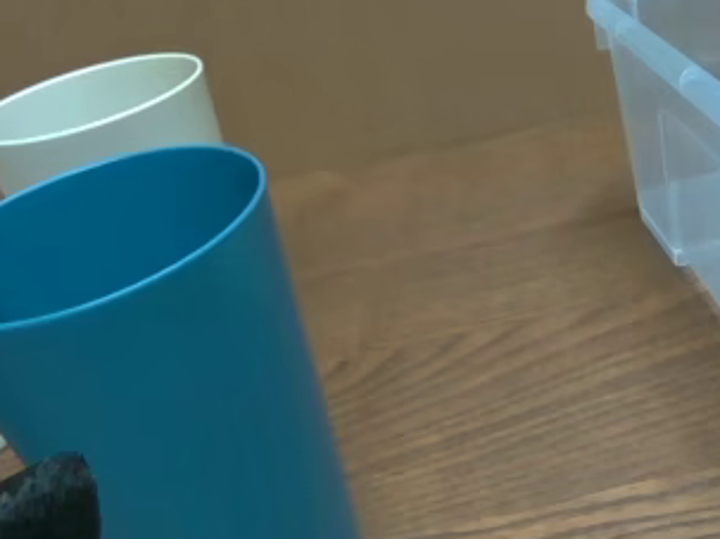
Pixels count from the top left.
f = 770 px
How far away does the spot at (160,511) sit from the point where this was shot?
20.8 cm
Given the spot at (34,153) and the spot at (305,150), return the one closer to the camera.
the spot at (34,153)
distance from the spot at (476,160) to the spot at (457,167)?
1.7 cm
What's the camera depth reading for the spot at (476,160)?
57.6 cm
What's the distance from my viewpoint to the spot at (521,478)?
31.2 cm
In terms of depth, which comes first from the camera: the spot at (457,167) or the spot at (578,487)?
the spot at (578,487)
Judging from the image, how far is the spot at (305,150) from the spot at (34,153)?
35.1 cm
